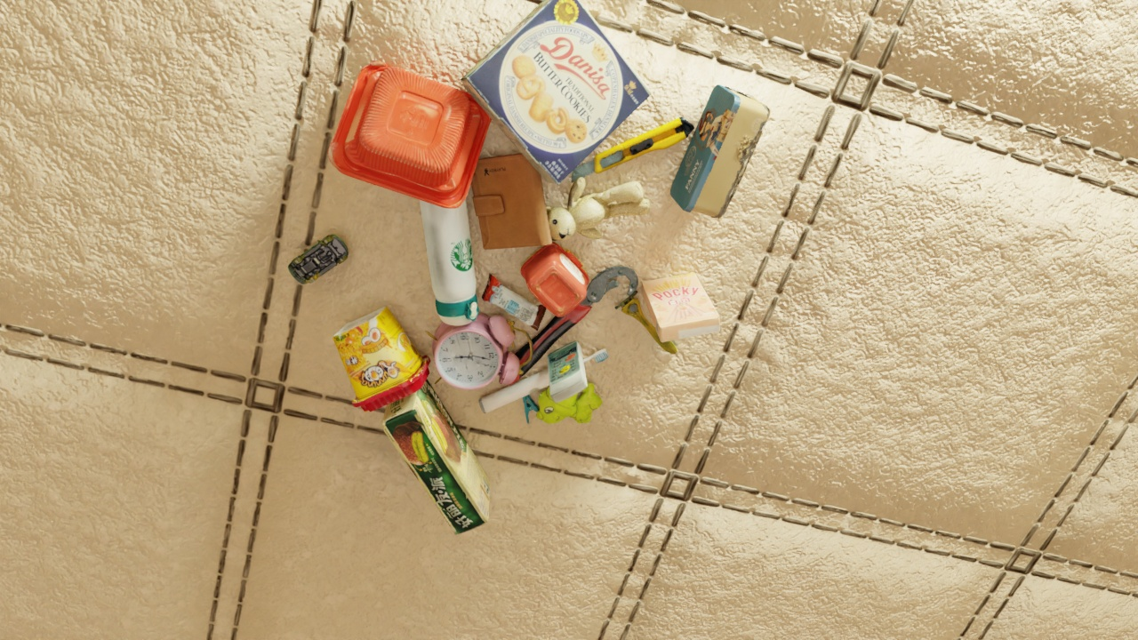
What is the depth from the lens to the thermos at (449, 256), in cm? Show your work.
Edges: (443, 207), (461, 325)
Physical size across the view ≈ 17.2 cm
Apparent size = √((461 − 443)² + (325 − 207)²) = 119 px
Focal length ≈ 820 px
Distance from the camera = focal length × physical size / apparent size = 820 × 17.2 / 119 = 118.5 cm
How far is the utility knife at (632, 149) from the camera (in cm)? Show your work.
Edges: (571, 177), (692, 124)
Physical size across the view ≈ 18.7 cm
Apparent size = √((692 − 571)² + (177 − 124)²) = 132 px
Distance from the camera = focal length × physical size / apparent size = 820 × 18.7 / 132 = 116.2 cm
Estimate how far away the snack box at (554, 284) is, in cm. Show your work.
Edges: (533, 253), (578, 304)
Physical size across the view ≈ 10.1 cm
Apparent size = √((578 − 533)² + (304 − 253)²) = 68 px
Distance from the camera = focal length × physical size / apparent size = 820 × 10.1 / 68 = 121.8 cm
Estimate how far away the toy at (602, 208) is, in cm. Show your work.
Edges: (546, 210), (649, 205)
Physical size across the view ≈ 14.7 cm
Apparent size = √((649 − 546)² + (210 − 205)²) = 103 px
Distance from the camera = focal length × physical size / apparent size = 820 × 14.7 / 103 = 117.0 cm
